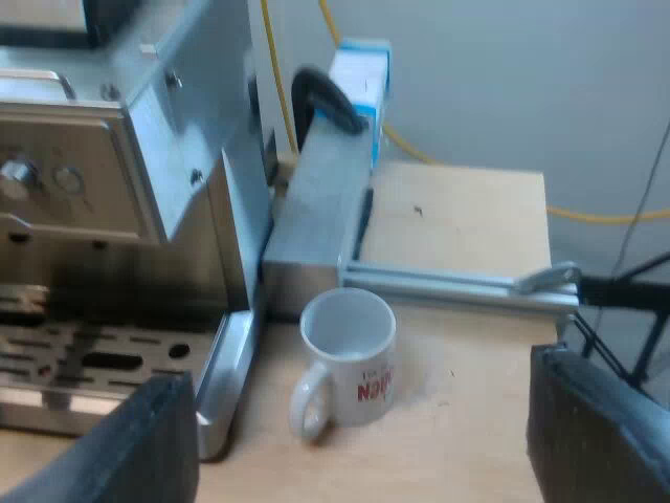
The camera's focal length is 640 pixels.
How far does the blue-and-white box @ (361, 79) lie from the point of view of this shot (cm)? 88.6 cm.
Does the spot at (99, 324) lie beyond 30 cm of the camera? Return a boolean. True
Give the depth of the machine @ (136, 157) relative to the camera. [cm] 37.6 cm.
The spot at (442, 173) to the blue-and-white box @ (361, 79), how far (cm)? 17.2 cm.
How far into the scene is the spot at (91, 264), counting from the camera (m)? 0.603 m.
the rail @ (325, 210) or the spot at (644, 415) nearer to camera The spot at (644, 415).
